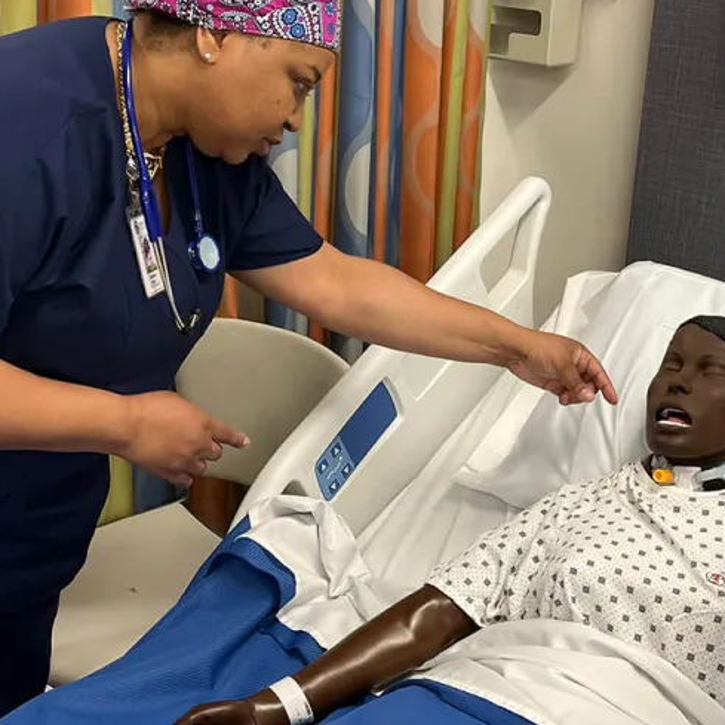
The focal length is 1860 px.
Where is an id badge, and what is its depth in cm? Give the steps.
Pixel: (146, 254)
Edges: (132, 209), (156, 295)
Span in pixels = √((156 - 132)² + (295 - 209)²) = 89 px
True span ≈ 10.2 cm
Depth = focal length · true span / span in pixels = 1860 · 10.2 / 89 = 213.2 cm
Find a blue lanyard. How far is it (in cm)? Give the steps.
Pixel: (149, 200)
Edges: (128, 22), (199, 322)
Span in pixels = √((199 - 128)² + (322 - 22)²) = 308 px
True span ≈ 36.6 cm
Depth = focal length · true span / span in pixels = 1860 · 36.6 / 308 = 221.0 cm
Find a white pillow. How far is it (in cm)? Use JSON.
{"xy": [638, 361], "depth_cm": 289.3}
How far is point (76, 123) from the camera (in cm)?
204.4
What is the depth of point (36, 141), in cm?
200.5
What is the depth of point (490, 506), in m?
2.772
